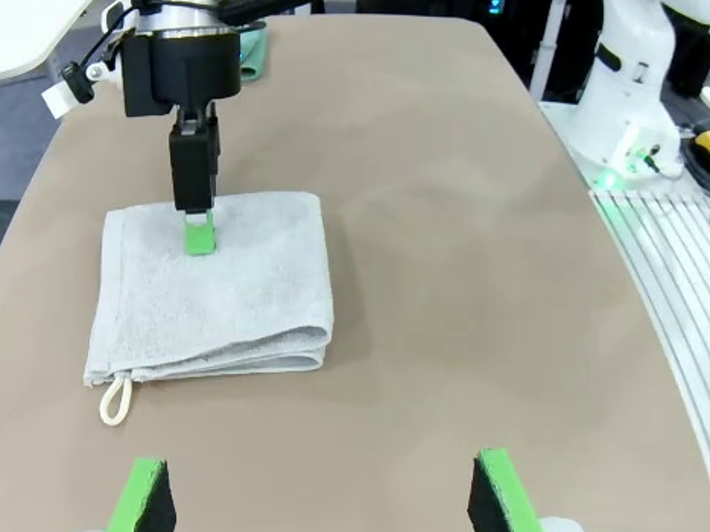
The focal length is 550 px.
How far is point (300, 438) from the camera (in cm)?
36.2
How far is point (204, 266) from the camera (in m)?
0.449
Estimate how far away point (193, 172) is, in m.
0.380
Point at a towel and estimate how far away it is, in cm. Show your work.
Position in the image: (242, 309)
Opposite edges: (95, 319), (330, 289)
Size in the image = √((330 - 95)² + (319 - 289)²) = 237 px
Real size ≈ 18.9 cm
Distance from the camera = focal length × real size / size in the image = 550 × 18.9 / 237 = 43.9 cm
